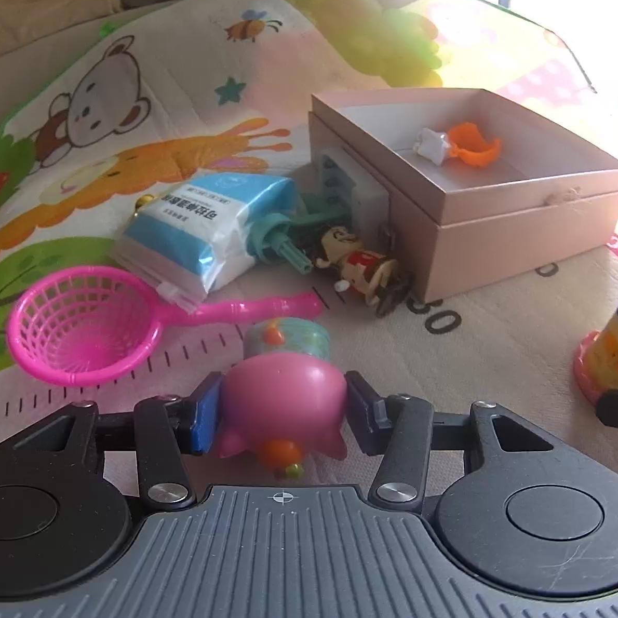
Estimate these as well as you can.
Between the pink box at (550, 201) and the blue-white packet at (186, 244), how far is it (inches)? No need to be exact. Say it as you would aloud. eight inches
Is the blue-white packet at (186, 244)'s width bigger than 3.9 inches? no
